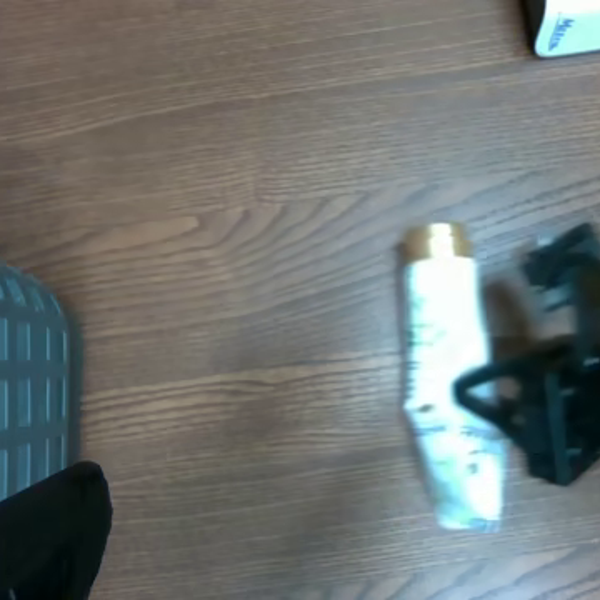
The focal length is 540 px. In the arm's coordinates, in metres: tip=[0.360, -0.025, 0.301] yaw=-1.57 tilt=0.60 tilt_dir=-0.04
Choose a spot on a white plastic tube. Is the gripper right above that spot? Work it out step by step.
White plastic tube: pixel (459, 440)
Going straight down, the gripper lands at: (366, 408)
Gap right in the picture ≈ 0.059 m
Gap up in the picture ≈ -0.018 m
Picture right, in the arm's axes = (cos(yaw), sin(yaw)) = (cos(-1.57), sin(-1.57)) = (0.001, -1.000)
Picture up, in the arm's axes = (-sin(yaw), cos(yaw)) = (1.000, 0.001)
Move = gap right · picture right + gap up · picture up = 0.059 · (0.001, -1.000) + (-0.018) · (1.000, 0.001) = (-0.018, -0.059) m
Target = tip + move = (0.360, -0.025) + (-0.018, -0.059) = (0.342, -0.084) m
Length of the move = √((-0.018)² + (-0.059)²) = 0.062 m
Lined up (within 0.02 m)? 0.062 ≥ 0.02, so no
